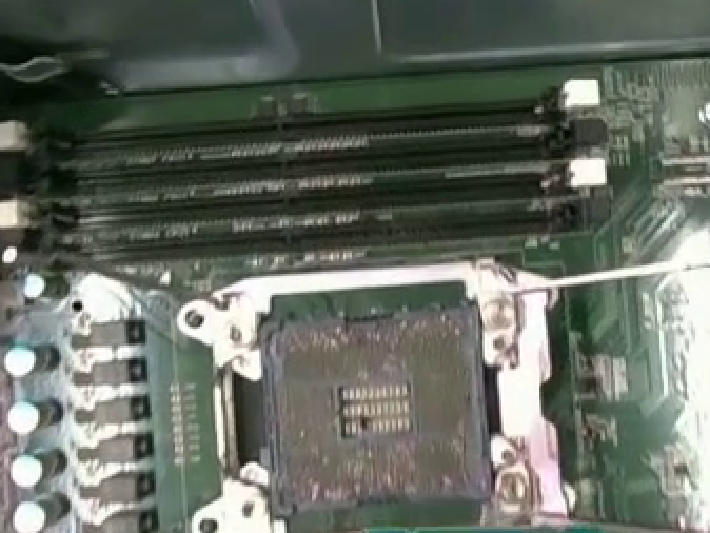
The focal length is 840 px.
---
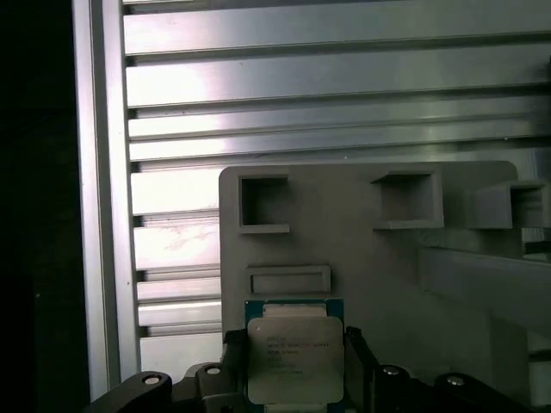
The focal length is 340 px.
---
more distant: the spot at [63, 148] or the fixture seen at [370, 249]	spot at [63, 148]
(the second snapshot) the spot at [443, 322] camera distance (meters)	0.242
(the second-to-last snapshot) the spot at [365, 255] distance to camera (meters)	0.229
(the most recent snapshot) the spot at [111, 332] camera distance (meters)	0.245
